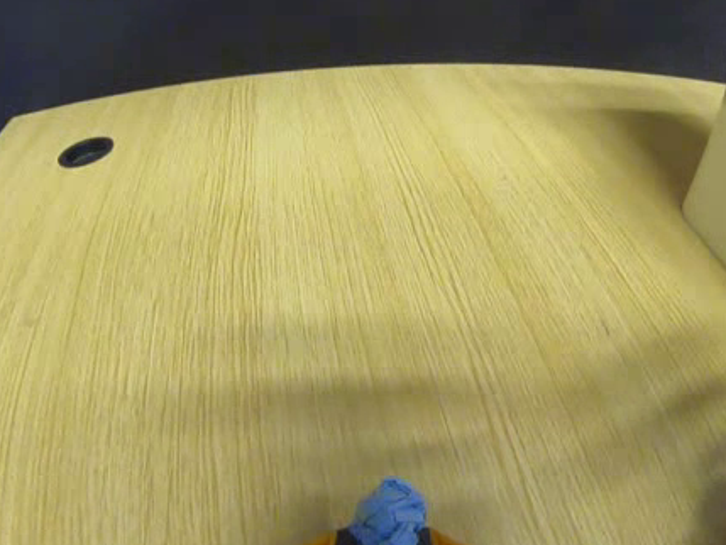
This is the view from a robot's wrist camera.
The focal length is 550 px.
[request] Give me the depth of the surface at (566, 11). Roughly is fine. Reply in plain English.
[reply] 48 cm or so.
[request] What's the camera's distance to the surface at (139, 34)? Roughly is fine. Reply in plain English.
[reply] That's 42 cm.
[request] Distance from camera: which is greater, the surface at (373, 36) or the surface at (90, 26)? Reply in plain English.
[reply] It's the surface at (373, 36).
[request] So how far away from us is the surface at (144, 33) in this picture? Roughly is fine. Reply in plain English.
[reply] 42 cm from the camera.
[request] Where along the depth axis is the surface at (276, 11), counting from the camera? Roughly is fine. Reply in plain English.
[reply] I'd say 43 cm.
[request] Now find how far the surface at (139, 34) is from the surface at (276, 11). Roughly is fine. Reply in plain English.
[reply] Estimated: 13 cm.
